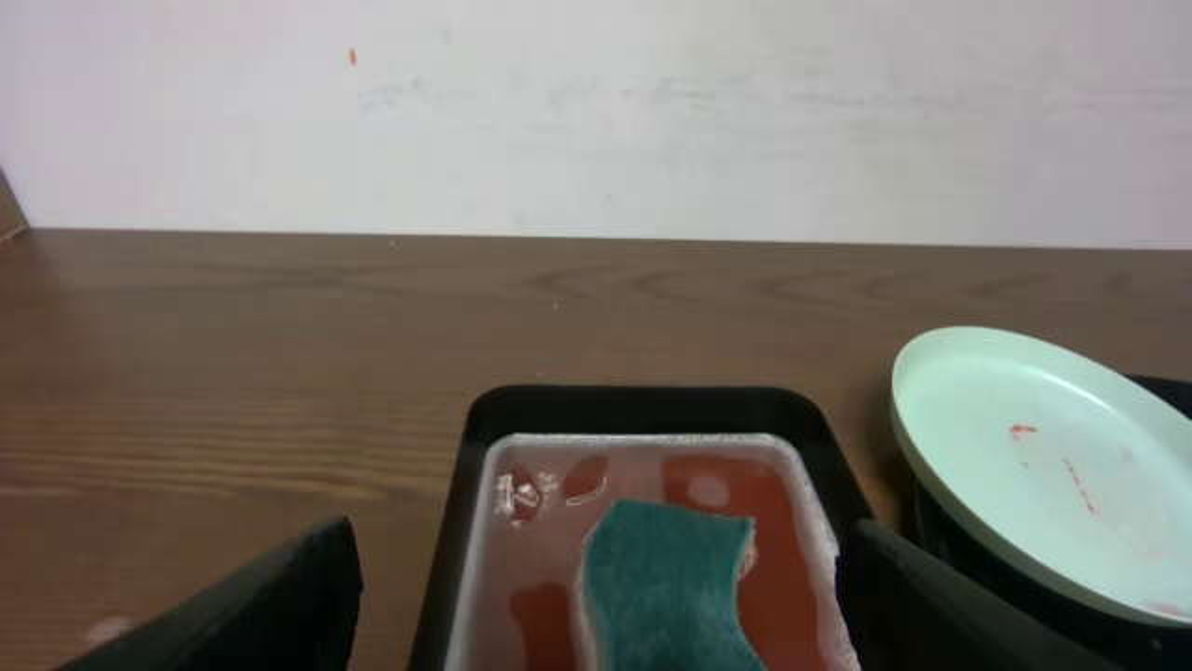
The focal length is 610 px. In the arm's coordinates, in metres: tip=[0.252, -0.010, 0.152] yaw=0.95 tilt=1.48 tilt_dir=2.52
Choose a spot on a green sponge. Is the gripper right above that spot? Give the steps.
Green sponge: at (665, 578)
Going straight down, the gripper lands: below the image
Offset right in the image ≈ 0.031 m
Offset up in the image ≈ 0.094 m
Image right, in the arm's axes = (cos(yaw), sin(yaw)) = (cos(0.95), sin(0.95)) = (0.582, 0.813)
Image up, in the arm's axes = (-sin(yaw), cos(yaw)) = (-0.813, 0.582)
Move = offset right × image right + offset up × image up = 0.031 × (0.582, 0.813) + 0.094 × (-0.813, 0.582) = (-0.058, 0.080) m
Target = tip + move = (0.252, -0.010) + (-0.058, 0.080) = (0.194, 0.070) m
Length of the move = √((-0.058)² + 0.080²) = 0.099 m
Lined up (within 0.02 m)? 0.099 ≥ 0.02, so no
